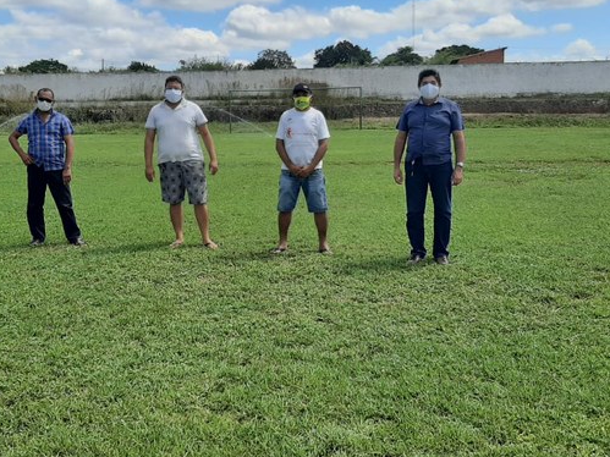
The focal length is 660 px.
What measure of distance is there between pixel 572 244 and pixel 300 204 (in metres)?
3.97

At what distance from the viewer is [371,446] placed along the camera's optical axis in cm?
302

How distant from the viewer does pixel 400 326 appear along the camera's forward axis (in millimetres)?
4557

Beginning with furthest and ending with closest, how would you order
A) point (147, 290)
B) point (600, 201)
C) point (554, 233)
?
point (600, 201)
point (554, 233)
point (147, 290)

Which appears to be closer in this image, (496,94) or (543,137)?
(543,137)

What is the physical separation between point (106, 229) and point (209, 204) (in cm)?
212

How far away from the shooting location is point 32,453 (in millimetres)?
2873

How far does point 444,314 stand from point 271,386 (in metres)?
1.70

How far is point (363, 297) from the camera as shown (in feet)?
17.1

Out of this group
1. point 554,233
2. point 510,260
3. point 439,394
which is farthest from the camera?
point 554,233

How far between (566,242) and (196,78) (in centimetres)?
4304

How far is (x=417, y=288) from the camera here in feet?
17.9

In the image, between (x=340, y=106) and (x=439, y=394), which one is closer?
(x=439, y=394)

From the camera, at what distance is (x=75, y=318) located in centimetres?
463

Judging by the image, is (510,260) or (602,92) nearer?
(510,260)

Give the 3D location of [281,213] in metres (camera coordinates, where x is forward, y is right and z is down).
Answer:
(6.64, -0.24, -0.16)

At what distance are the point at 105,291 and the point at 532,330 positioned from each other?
10.5ft

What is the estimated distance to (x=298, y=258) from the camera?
21.2ft

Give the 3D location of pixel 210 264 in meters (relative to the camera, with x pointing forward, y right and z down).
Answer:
(6.20, -0.89, 0.34)

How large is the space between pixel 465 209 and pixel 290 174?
360 cm

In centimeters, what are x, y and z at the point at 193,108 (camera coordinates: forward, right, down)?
(687, -118, -128)

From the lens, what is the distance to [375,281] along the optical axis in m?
5.64

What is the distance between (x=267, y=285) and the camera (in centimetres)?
551
